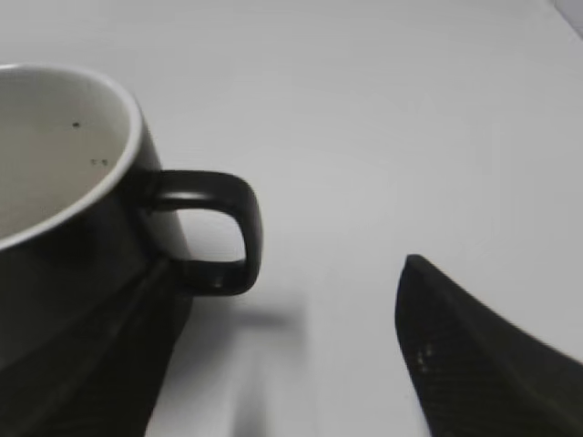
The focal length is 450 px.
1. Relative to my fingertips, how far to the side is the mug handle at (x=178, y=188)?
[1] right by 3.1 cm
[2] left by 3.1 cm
2
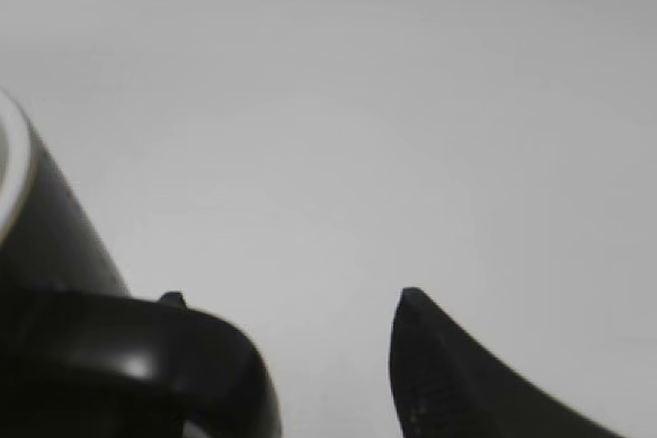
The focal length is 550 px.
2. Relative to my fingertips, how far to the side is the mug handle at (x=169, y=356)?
Left by 1.6 cm
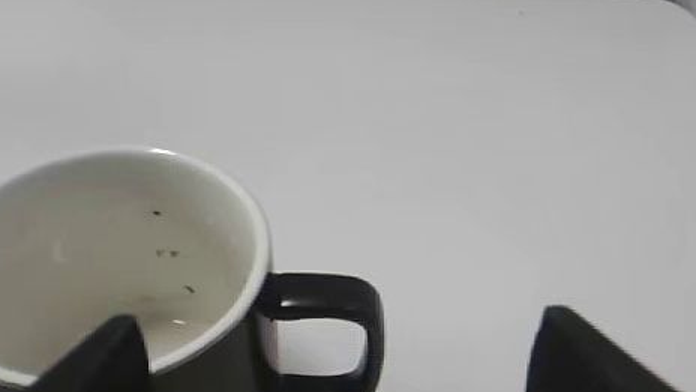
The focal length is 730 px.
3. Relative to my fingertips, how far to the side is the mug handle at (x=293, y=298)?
Left by 1.2 cm
